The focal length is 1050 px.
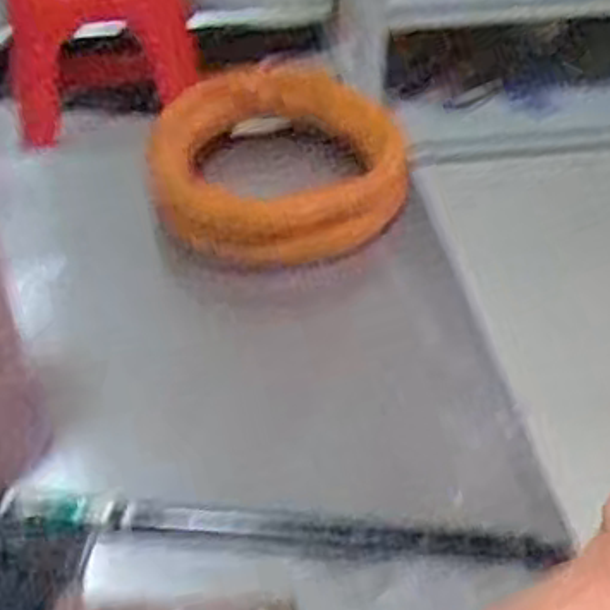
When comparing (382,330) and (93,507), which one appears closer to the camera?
(93,507)

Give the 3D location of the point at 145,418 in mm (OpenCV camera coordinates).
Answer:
(-96, 68, 636)

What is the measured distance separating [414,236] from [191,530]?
0.270 m

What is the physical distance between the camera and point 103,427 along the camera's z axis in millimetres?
611

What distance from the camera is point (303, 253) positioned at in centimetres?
71.8

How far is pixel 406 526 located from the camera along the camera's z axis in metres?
0.548

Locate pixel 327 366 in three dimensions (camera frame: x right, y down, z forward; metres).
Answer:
(0.015, 0.040, 0.683)

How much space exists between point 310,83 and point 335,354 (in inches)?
10.03

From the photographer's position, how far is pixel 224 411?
64.8cm

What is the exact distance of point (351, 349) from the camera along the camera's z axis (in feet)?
2.295

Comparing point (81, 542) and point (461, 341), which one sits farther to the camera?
point (461, 341)

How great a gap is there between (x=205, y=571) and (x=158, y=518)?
0.133 ft

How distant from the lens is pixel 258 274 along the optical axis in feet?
2.349

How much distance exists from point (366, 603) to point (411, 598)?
0.022 metres

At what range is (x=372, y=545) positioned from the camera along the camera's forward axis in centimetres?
54.3

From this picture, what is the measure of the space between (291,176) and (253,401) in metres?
0.245

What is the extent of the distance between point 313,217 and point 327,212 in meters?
0.010

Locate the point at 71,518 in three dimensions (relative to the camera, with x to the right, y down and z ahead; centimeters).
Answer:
(-12.1, 11.0, 55.4)

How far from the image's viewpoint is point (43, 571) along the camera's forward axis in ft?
1.762

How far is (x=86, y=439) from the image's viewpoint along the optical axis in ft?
1.950

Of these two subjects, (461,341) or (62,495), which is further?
(461,341)
